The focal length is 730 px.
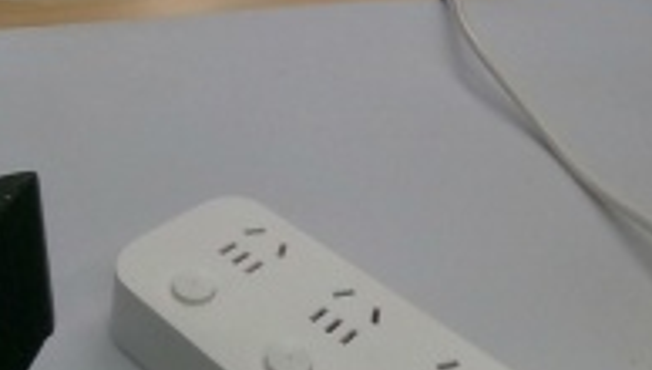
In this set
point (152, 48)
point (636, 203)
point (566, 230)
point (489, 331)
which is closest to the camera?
point (489, 331)

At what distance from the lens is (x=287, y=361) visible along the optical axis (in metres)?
0.22

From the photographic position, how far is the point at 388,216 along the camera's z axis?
1.122 ft

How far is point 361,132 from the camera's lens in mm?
398

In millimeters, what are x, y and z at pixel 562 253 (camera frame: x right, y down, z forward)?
(109, 31, 342)

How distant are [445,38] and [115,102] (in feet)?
0.81

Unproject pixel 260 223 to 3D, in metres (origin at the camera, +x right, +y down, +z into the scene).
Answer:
(-0.024, 0.014, 0.270)

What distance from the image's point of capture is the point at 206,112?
0.39m

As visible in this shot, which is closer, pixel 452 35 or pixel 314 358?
pixel 314 358

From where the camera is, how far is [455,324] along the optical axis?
29.4cm

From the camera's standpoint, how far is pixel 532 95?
469mm

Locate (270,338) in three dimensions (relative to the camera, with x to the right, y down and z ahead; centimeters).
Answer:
(-1.8, 4.8, 23.0)

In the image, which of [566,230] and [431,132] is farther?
[431,132]

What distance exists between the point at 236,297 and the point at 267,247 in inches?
1.05

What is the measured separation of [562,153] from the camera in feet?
1.34

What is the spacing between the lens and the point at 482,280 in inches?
12.51

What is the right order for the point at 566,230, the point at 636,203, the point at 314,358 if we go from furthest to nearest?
the point at 636,203, the point at 566,230, the point at 314,358

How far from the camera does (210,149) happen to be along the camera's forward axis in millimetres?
359

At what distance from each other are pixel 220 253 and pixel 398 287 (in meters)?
0.09

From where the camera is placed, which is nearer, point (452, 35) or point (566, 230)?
point (566, 230)

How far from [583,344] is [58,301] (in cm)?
20.4

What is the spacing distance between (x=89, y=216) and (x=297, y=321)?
11.7 centimetres

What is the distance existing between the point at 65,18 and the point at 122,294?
30.0 centimetres
